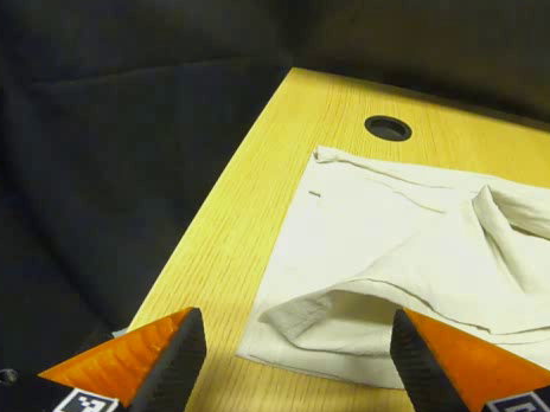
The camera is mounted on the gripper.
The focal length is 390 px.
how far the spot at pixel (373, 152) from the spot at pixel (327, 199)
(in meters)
0.032 m
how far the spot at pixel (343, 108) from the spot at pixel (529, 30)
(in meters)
0.084 m
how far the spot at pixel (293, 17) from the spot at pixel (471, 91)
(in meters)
0.085 m
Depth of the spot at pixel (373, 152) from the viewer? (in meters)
0.120 m
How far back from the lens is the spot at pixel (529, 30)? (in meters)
0.106 m
